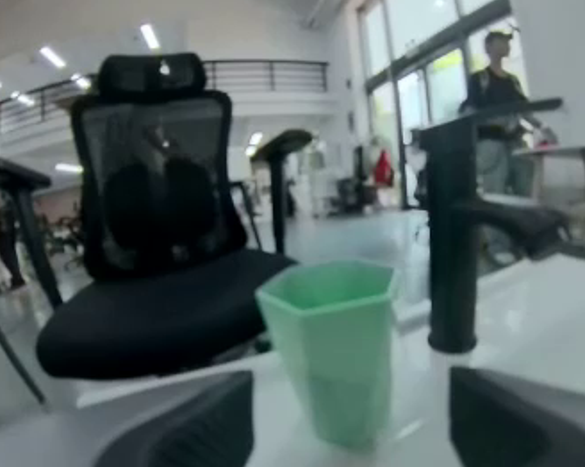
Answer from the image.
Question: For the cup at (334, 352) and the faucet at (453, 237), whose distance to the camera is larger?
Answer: faucet

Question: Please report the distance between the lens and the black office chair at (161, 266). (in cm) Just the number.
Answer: 75.2

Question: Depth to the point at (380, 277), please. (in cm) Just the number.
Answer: 12.7

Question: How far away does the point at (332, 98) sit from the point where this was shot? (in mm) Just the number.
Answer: 5686

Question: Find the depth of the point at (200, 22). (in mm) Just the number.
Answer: 4889

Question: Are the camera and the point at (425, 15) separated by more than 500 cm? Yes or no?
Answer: No.

